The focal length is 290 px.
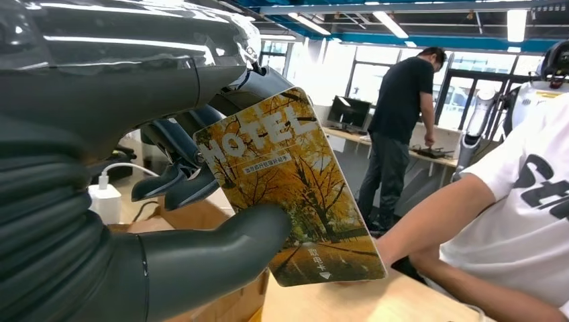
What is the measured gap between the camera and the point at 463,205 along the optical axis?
0.516 m

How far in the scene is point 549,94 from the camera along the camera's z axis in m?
1.325

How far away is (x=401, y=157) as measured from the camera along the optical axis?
186.2 cm

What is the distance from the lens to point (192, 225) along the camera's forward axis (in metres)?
0.302

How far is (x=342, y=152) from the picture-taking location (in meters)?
2.467

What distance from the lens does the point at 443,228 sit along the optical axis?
20.21 inches

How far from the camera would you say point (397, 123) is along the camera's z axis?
1823 mm
